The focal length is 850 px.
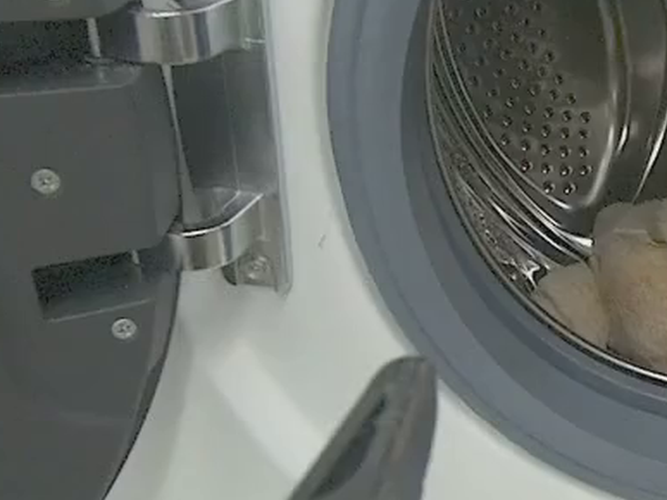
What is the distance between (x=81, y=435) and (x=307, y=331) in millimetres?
94

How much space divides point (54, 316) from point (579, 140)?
0.477 metres

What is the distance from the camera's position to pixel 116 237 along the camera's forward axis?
0.313 metres

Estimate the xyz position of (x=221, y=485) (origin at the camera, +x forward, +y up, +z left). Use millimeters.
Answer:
(416, -109, 51)

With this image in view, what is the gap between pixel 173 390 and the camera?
0.399m

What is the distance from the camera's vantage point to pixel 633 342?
0.526 meters

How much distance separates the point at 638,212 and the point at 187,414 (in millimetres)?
301

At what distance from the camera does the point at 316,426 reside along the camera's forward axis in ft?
1.326

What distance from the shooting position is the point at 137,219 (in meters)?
0.313

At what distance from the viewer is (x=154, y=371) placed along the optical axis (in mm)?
346

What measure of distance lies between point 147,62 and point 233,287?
4.22 inches

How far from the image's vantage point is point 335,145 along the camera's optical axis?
341 mm

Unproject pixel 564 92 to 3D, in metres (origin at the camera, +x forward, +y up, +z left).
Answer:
(0.674, 0.129, -0.179)

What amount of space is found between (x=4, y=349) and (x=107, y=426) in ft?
0.152

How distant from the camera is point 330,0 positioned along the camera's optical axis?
1.055 ft

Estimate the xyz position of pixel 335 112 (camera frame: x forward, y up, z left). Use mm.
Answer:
(334, 50, -1)

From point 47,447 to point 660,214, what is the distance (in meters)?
0.351

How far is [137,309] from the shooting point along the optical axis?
32.6 centimetres
